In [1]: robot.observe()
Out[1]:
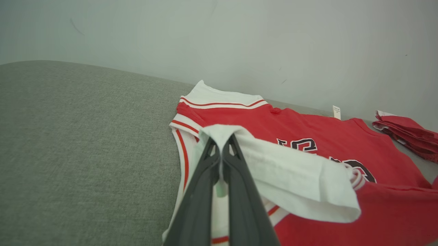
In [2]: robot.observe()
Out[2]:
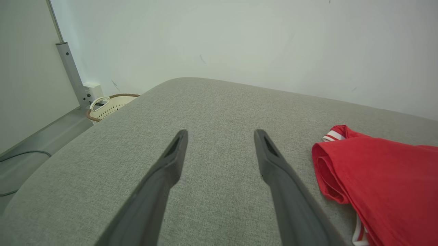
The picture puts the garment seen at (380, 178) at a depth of 175 mm.
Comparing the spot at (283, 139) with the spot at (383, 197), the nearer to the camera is the spot at (383, 197).
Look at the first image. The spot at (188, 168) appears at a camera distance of 157 mm.
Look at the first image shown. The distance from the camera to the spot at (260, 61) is 465 mm.
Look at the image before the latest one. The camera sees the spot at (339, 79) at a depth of 527 mm.
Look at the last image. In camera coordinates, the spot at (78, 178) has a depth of 203 mm.
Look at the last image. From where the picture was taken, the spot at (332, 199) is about 175 mm away.
